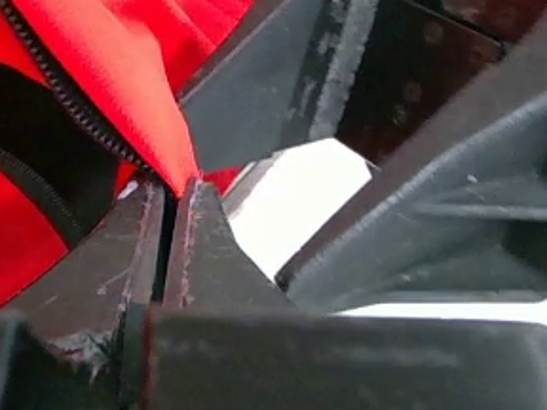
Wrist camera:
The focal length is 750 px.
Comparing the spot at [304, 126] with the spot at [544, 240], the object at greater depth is the spot at [304, 126].
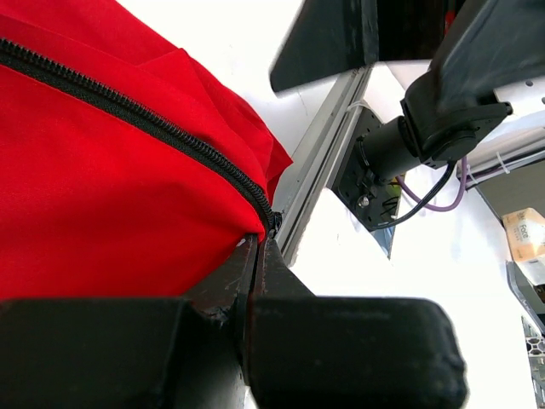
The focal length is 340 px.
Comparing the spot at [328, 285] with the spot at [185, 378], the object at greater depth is the spot at [328, 285].
